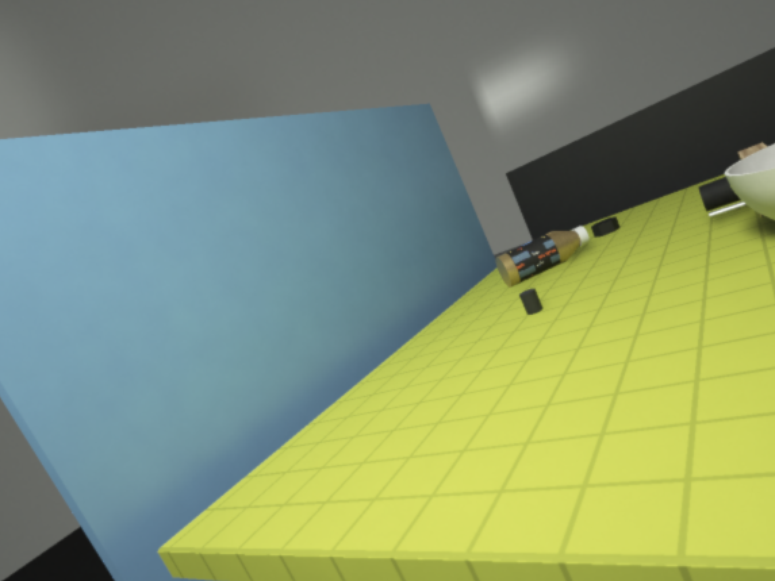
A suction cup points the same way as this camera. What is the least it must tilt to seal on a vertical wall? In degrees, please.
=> 6 degrees
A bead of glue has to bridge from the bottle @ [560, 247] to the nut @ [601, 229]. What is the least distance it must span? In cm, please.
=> 7.1 centimetres
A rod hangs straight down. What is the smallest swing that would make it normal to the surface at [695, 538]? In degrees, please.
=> 0 degrees
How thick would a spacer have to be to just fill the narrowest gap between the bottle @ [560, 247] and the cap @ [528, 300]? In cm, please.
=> 16.9 centimetres
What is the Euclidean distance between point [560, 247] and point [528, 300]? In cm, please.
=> 22.5 centimetres
